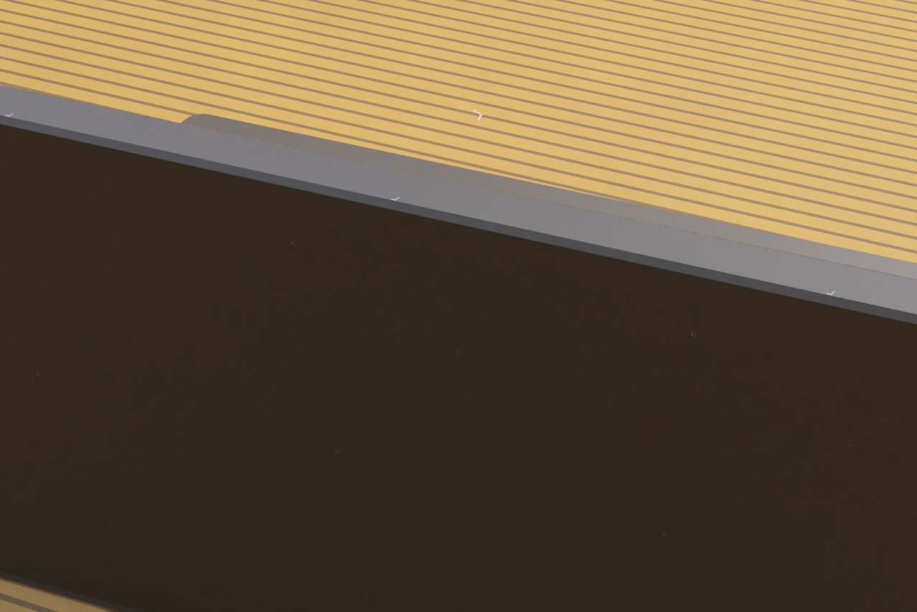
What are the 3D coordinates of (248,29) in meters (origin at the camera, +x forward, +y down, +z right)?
(0.655, -0.119, -0.091)

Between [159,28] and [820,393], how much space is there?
1.557 feet

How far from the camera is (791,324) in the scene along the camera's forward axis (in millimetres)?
226

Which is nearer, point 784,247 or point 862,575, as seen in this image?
point 862,575

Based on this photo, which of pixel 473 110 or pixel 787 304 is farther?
pixel 473 110

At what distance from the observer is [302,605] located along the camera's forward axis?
0.375 metres

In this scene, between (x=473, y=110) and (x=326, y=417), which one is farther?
(x=473, y=110)

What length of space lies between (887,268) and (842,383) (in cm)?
30.6

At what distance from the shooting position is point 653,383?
0.820 feet

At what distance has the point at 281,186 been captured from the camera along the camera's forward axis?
0.780 ft

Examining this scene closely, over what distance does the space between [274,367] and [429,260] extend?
5.5 cm

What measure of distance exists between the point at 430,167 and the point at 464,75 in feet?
0.275

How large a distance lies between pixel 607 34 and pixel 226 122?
18.0 cm

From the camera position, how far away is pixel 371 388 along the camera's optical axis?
0.279 meters

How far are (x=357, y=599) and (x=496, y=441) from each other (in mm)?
97

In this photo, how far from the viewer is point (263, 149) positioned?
9.49 inches

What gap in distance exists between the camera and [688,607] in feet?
1.020

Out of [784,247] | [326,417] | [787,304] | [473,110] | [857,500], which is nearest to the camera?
[787,304]

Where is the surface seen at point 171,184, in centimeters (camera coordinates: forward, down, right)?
(24.7, -2.0, -4.7)

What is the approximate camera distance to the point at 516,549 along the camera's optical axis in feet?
1.030

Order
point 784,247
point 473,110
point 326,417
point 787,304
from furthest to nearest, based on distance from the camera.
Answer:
1. point 473,110
2. point 784,247
3. point 326,417
4. point 787,304

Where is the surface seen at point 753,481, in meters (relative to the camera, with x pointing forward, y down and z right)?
(0.264, 0.030, 0.051)

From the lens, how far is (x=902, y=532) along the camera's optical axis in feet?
0.862
